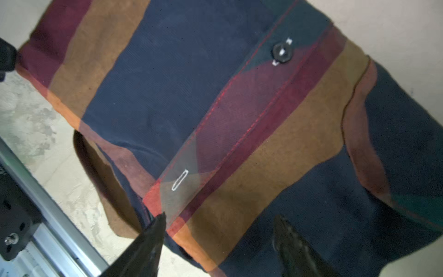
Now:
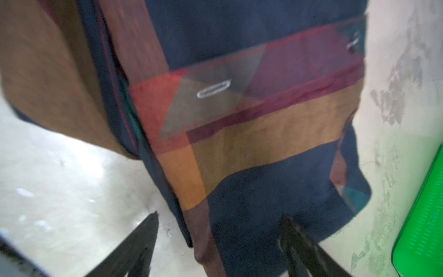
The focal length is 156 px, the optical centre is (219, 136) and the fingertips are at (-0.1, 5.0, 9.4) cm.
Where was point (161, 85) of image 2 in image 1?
[152, 195]
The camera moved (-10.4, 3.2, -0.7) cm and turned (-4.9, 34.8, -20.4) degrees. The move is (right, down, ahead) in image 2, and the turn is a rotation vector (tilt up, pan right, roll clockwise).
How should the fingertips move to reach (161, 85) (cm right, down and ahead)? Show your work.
Match in image 1: (152, 195)
Lens distortion: small
Without the rotation = (152, 195) rotated by (4.9, -34.8, 20.4) degrees = (-58, 148)
Disparity in x = -58 - 161 = -219 px
Pixels from centre = -58 - 219 = -277 px
Depth = (focal length * move right - pixels from centre * move ahead) / disparity = (156 * (-10.4) - (-277) * (-0.7)) / (-219) = (-1622.4 - 193.9) / (-219) = -1816.3 / (-219) = 8.3 cm
Right of the camera ~ -3.1 cm
Down from the camera ~ -2.5 cm
From the fingertips = (right, down, depth) - fingertips = (-3.1, -2.5, 8.3) - (-0.1, 5.0, 9.4) = (-3.0, -7.5, -1.1) cm
Is that point where the fingertips would close? no
